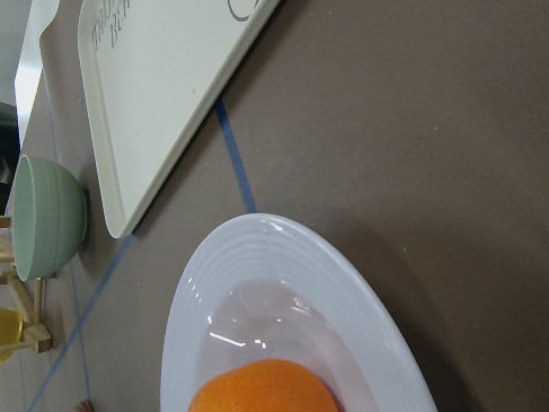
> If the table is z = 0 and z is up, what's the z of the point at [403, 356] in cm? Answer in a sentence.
Its height is 3.7 cm.
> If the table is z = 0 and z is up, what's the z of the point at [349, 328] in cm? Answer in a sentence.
Its height is 3.3 cm.
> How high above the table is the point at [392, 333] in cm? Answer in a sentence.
It's 3.7 cm up.
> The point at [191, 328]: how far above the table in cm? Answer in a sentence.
Its height is 3.2 cm.
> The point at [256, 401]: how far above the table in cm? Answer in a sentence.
Its height is 4.4 cm.
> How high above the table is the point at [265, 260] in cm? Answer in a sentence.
Its height is 3.2 cm.
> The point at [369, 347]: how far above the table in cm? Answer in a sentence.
Its height is 3.4 cm.
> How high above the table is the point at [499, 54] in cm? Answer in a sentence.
Its height is 0.0 cm.
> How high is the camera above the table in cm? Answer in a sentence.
It's 15.4 cm up.
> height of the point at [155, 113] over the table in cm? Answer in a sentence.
It's 0.0 cm up.
